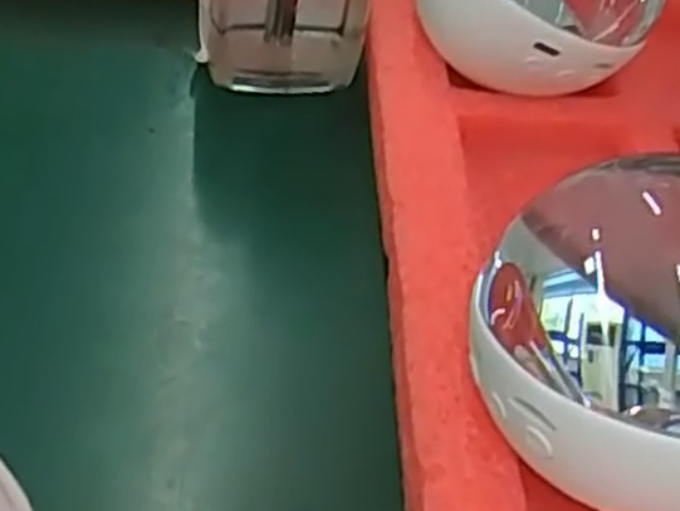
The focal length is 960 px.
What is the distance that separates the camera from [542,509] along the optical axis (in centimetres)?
22.3

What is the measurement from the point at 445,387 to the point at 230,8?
18.1cm

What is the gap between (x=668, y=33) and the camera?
35.7 centimetres

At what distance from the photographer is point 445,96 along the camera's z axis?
0.318 meters

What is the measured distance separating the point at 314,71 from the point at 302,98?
1.2 cm

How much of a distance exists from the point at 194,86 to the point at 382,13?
0.075 metres

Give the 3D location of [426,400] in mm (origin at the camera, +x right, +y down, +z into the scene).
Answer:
(20, 34, 236)

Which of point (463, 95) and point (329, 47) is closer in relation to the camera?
point (463, 95)

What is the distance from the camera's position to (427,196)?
284 mm

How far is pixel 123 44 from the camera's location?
1.214 feet

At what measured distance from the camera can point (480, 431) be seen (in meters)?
0.233

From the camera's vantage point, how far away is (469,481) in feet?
0.734

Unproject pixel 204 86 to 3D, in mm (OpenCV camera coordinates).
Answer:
(-51, -64, 356)

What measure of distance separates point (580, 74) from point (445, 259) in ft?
0.284

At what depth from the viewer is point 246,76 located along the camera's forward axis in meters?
0.345

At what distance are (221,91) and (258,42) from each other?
24 mm

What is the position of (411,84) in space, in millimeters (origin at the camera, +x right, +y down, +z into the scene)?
(23, -57, 323)

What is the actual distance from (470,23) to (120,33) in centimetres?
14.3

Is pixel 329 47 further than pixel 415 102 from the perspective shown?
Yes

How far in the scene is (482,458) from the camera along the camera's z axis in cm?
22.8
